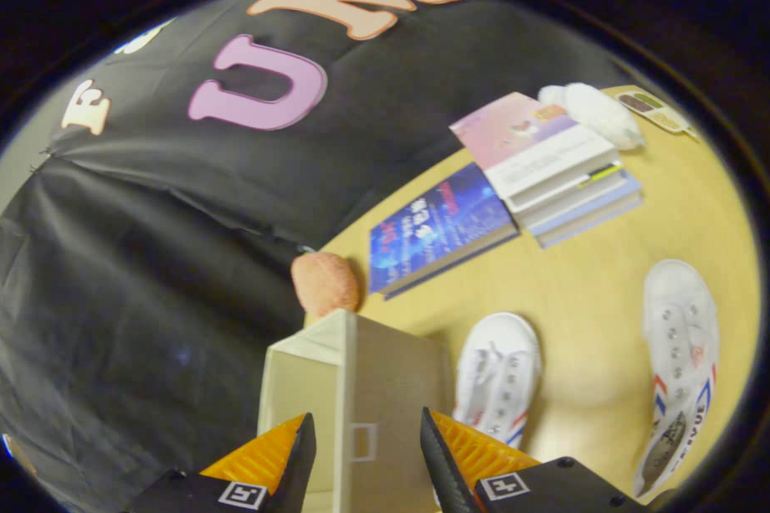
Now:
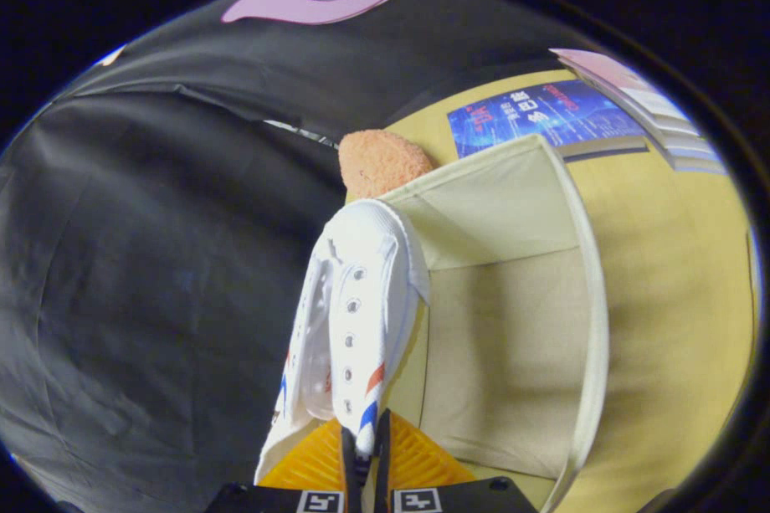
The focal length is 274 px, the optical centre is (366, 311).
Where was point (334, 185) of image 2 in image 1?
hidden
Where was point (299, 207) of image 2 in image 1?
[275, 307]
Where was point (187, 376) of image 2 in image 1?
[189, 437]
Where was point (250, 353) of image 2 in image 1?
[239, 424]
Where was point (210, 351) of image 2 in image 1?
[207, 420]
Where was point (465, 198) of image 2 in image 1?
[324, 339]
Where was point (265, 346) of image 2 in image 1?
[251, 419]
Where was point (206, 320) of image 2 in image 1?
[203, 396]
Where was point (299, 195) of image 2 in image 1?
[274, 297]
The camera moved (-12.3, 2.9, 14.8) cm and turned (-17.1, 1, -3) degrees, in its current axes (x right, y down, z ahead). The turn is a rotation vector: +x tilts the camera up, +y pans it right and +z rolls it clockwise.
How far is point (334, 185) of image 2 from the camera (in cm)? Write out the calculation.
In image 1: hidden, so can't triangulate
Estimated depth ≈ 67.7 cm
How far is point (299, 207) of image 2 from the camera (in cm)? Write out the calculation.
In image 1: (275, 307)
Lens distortion: too large to triangulate
Estimated depth ≈ 62.6 cm
